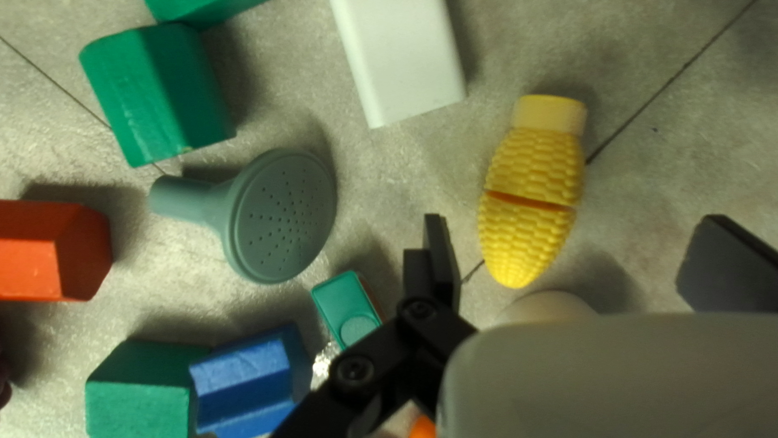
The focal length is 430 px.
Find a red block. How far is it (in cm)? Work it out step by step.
Pixel: (52, 252)
Edges: (56, 202), (56, 300)
Apparent size = 300 - 202 = 98 px
Real size ≈ 3.7 cm
Distance from the camera = focal length × real size / apparent size = 430 × 3.7 / 98 = 16.2 cm
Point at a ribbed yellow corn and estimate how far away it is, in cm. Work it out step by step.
Pixel: (531, 191)
Edges: (509, 287), (555, 96)
Apparent size = √((555 - 509)² + (287 - 96)²) = 196 px
Real size ≈ 7.7 cm
Distance from the camera = focal length × real size / apparent size = 430 × 7.7 / 196 = 16.9 cm
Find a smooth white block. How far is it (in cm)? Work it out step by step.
Pixel: (400, 57)
Edges: (349, 65), (452, 33)
Apparent size = √((452 - 349)² + (65 - 33)²) = 108 px
Real size ≈ 3.9 cm
Distance from the camera = focal length × real size / apparent size = 430 × 3.9 / 108 = 15.5 cm
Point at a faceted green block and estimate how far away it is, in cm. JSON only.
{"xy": [158, 93], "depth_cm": 14.1}
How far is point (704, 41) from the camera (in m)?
0.187
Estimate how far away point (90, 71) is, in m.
0.142
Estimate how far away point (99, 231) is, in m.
0.179
